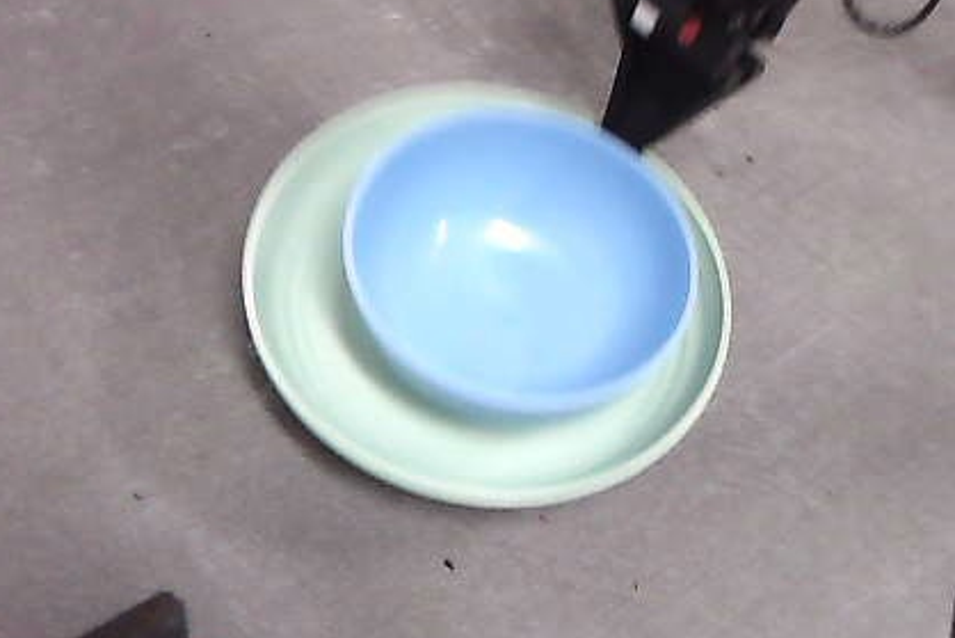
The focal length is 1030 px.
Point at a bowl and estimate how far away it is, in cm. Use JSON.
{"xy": [512, 264], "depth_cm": 47.8}
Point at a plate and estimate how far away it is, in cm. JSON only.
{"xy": [318, 355], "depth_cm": 43.9}
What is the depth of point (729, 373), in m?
0.481
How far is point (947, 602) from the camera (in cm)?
42.3
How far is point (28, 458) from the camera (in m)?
0.408
